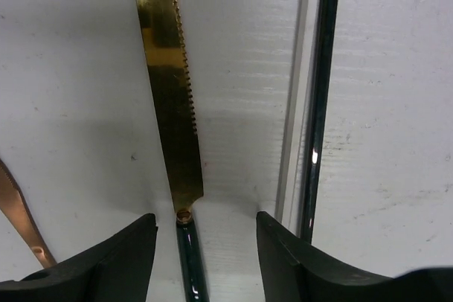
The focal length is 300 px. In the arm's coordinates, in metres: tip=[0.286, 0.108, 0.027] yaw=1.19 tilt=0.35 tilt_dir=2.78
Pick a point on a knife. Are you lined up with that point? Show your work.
Knife: pixel (159, 15)
Spot straight below the gripper: (206, 213)
Gap right in the image ≈ -0.014 m
Gap up in the image ≈ 0.090 m
Image right, in the arm's axes = (cos(yaw), sin(yaw)) = (cos(1.19), sin(1.19)) = (0.372, 0.928)
Image up, in the arm's axes = (-sin(yaw), cos(yaw)) = (-0.928, 0.372)
Move = gap right × image right + gap up × image up = -0.014 × (0.372, 0.928) + 0.090 × (-0.928, 0.372) = (-0.089, 0.020) m
Goal = tip + move = (0.286, 0.108) + (-0.089, 0.020) = (0.197, 0.128) m
Distance to move = √((-0.089)² + 0.020²) = 0.091 m
Lined up (within 0.02 m)? 0.091 ≥ 0.02, so no
